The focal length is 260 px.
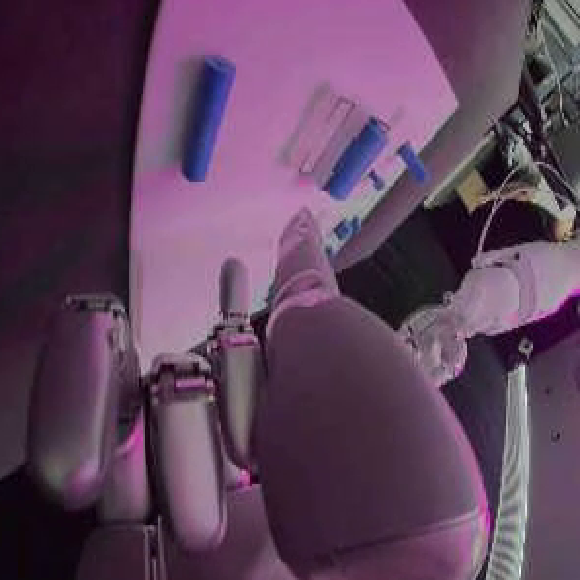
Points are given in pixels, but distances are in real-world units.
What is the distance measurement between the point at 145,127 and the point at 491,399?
313.4cm

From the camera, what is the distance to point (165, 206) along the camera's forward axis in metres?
0.14

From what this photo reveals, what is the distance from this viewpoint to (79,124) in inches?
3.05

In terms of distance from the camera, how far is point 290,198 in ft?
0.76

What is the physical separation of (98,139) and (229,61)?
0.06 meters

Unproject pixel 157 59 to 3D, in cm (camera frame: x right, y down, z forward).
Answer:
(-5.1, -7.3, 8.1)

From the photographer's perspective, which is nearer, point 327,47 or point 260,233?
point 327,47

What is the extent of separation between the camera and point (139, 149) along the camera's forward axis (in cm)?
10.5

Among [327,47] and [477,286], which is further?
[477,286]

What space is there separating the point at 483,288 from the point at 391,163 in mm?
192

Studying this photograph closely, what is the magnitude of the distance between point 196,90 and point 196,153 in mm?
23

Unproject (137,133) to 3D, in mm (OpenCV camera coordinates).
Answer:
(-67, -57, 99)

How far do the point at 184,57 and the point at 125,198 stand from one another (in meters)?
0.07

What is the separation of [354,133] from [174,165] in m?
0.12

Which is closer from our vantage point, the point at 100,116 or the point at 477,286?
the point at 100,116

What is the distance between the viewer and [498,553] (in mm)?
1272

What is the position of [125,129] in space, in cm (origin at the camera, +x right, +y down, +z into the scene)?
(-7.1, -5.8, 9.6)

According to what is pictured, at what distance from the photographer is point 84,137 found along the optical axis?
0.273 feet

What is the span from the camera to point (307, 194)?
0.808ft

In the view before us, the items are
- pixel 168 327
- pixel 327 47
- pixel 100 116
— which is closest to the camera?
pixel 100 116

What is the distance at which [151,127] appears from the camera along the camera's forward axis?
10.2 centimetres

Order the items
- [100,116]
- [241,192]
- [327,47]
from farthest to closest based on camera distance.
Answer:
[241,192] → [327,47] → [100,116]

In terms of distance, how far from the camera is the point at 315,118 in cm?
16.3
